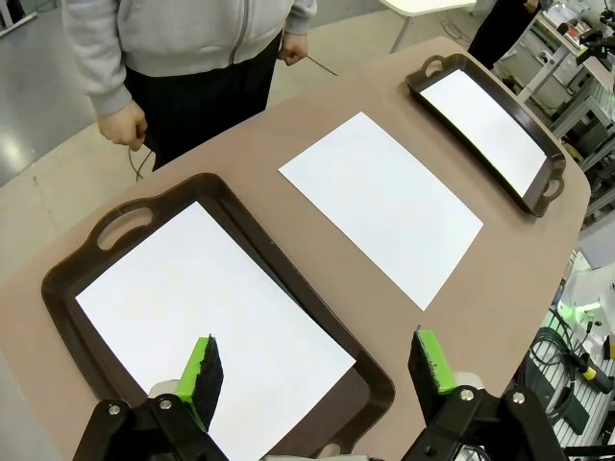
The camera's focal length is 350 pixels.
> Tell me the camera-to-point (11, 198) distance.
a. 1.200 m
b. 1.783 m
a
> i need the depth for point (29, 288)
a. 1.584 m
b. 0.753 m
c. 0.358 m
c
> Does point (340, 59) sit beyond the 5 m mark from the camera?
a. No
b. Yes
a
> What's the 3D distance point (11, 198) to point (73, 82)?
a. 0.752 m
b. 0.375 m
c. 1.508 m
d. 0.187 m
a
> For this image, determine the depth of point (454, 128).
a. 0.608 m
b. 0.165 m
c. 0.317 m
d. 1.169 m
a
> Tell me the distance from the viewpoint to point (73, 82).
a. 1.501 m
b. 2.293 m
a
